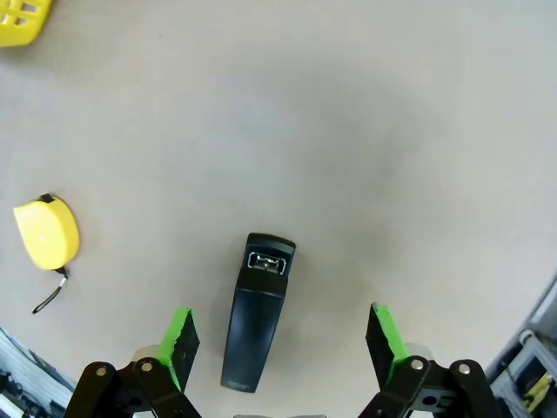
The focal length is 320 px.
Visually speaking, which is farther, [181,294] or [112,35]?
[181,294]

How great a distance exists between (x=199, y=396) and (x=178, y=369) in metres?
0.20

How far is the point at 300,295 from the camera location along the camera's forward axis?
0.732 ft

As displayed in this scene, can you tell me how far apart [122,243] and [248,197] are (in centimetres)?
10.7

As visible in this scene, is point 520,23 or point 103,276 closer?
point 520,23

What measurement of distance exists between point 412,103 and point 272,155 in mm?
96

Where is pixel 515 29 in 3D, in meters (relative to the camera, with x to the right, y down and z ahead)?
(0.173, -0.138, 0.153)

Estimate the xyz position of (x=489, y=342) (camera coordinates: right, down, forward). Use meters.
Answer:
(0.192, 0.114, 0.228)

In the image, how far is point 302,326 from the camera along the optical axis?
0.759 feet

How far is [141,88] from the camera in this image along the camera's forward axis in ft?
0.61

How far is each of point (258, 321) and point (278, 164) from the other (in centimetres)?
9.6

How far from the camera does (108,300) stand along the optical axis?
241 millimetres

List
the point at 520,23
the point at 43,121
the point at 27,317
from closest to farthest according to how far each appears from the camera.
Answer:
the point at 520,23
the point at 43,121
the point at 27,317

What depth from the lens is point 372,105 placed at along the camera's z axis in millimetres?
181

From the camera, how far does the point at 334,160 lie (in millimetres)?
193

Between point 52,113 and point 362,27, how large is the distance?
0.23 metres

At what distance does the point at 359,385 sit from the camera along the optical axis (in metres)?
0.25

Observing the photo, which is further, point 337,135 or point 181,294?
point 181,294

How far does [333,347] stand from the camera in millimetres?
236

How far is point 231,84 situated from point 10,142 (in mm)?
213

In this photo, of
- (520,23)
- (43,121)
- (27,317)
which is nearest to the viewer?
(520,23)

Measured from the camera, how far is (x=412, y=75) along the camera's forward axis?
173mm

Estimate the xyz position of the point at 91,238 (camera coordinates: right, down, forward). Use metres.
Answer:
(-0.150, 0.016, 0.223)
